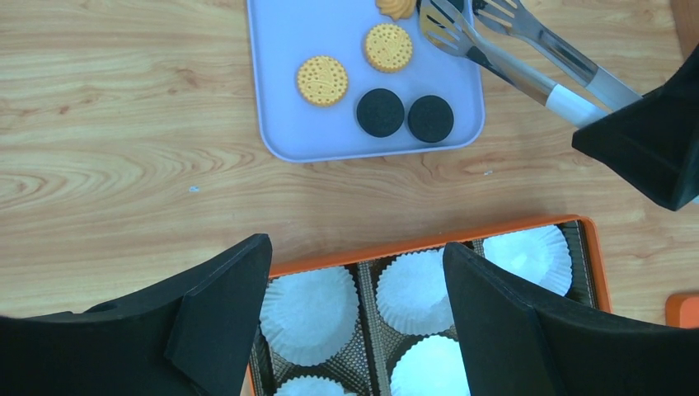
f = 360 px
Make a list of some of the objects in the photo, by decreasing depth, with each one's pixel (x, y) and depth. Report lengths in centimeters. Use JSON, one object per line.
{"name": "white paper cupcake liner", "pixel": [541, 256], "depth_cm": 36.1}
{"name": "round yellow cracker", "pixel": [388, 48], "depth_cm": 35.0}
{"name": "black round cookie", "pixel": [430, 119], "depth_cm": 34.6}
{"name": "white paper cupcake liner", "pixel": [412, 297], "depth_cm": 34.4}
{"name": "black round cookie", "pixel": [380, 112], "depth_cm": 34.1}
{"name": "round yellow cracker", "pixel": [322, 80], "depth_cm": 33.7}
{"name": "white paper cupcake liner", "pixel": [433, 366], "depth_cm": 33.4}
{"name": "white paper cupcake liner", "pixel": [307, 318], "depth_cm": 33.0}
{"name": "orange divided box", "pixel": [590, 282], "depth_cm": 32.6}

